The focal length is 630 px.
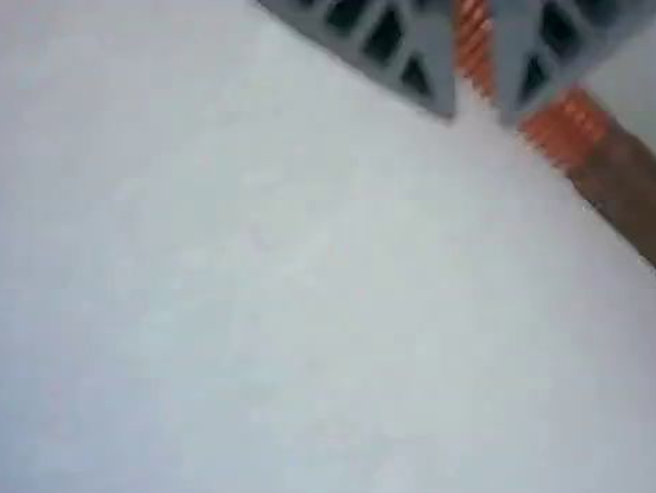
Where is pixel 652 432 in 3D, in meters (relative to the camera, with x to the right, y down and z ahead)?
(0.084, 0.048, 0.174)

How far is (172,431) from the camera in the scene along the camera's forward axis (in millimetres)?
157

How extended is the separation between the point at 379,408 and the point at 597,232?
8.2 centimetres

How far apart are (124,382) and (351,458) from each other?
61 mm

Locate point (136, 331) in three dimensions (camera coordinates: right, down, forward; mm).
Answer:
(-50, 22, 163)

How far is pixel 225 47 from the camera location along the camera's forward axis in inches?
7.56

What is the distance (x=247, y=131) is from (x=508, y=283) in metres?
0.086

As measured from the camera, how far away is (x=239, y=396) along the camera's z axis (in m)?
0.162

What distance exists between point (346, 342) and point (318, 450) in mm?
28

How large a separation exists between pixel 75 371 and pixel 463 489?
0.103 meters

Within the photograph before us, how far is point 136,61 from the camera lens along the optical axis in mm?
186

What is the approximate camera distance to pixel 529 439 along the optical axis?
16.9cm

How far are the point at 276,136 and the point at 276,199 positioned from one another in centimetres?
2.0

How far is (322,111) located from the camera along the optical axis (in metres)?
0.190

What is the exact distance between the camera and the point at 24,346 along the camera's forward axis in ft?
0.518

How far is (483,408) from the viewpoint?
0.170 meters

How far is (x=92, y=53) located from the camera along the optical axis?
18.5 centimetres

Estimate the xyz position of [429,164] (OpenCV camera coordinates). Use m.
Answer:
(0.030, -0.024, 0.189)
